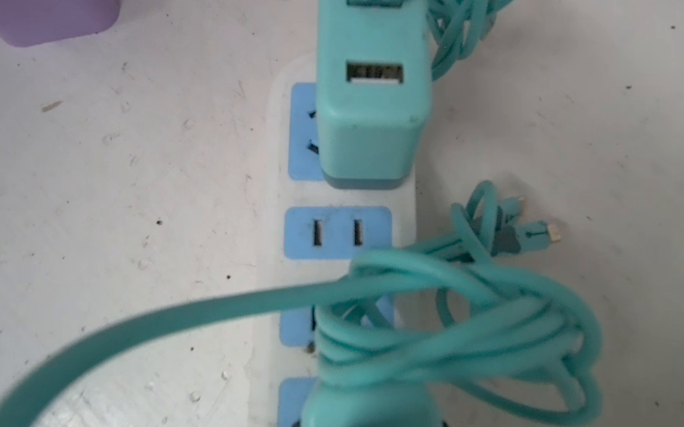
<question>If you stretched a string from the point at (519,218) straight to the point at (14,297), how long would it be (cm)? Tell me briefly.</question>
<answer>17.9 centimeters</answer>
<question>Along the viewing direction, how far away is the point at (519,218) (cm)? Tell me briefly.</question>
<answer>I'd say 14.1 centimeters.</answer>
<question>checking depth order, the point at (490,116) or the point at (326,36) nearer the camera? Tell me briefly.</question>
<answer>The point at (326,36), by the look of it.</answer>
